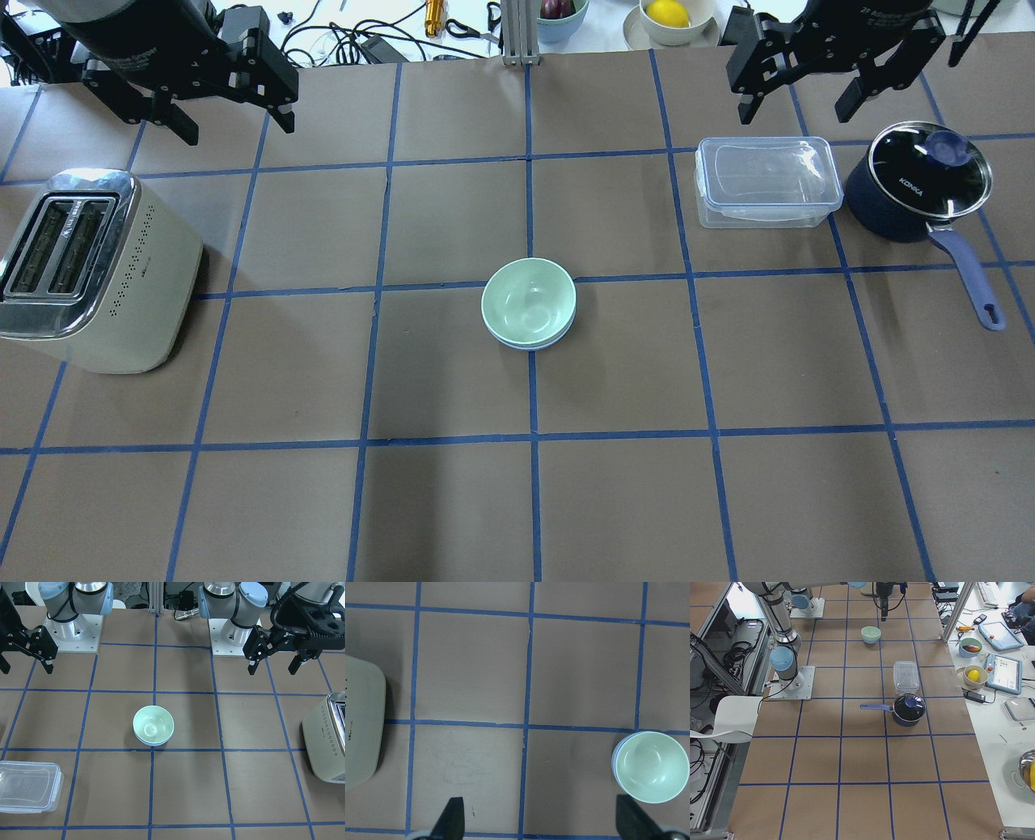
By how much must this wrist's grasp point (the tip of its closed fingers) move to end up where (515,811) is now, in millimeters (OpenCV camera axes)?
(-22, 160, 377)

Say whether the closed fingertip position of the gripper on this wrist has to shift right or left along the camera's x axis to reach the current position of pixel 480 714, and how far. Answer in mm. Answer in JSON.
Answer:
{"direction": "left", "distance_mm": 94}

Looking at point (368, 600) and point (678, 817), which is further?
point (678, 817)

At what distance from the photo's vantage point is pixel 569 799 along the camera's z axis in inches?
21.43

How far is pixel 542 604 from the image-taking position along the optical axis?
52.9 centimetres

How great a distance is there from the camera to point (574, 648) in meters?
0.538

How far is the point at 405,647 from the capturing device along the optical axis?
1.706 feet

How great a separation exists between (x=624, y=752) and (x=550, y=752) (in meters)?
0.153

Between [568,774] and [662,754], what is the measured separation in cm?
19.8

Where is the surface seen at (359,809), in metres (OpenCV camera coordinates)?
(-0.337, 0.209, 0.522)

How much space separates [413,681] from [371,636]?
0.412 feet

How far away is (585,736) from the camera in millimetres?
543

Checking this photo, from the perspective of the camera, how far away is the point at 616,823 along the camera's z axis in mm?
145

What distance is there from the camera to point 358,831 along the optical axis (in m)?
0.522

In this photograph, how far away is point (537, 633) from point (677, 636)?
30.8 centimetres

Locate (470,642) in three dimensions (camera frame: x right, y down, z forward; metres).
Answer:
(-0.105, -0.144, 0.525)

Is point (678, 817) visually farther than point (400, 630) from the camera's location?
Yes

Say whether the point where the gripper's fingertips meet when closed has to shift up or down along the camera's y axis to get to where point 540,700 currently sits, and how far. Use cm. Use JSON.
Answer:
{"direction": "up", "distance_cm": 8.0}

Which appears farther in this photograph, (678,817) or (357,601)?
(678,817)

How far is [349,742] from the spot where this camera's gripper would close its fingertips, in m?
0.384

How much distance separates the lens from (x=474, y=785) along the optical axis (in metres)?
0.530

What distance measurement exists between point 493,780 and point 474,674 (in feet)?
0.756

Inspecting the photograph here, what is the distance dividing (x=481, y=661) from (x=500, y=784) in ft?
0.867

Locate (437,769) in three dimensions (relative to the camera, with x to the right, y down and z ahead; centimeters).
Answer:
(-17.4, 12.5, 52.7)

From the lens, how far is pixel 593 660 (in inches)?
21.26
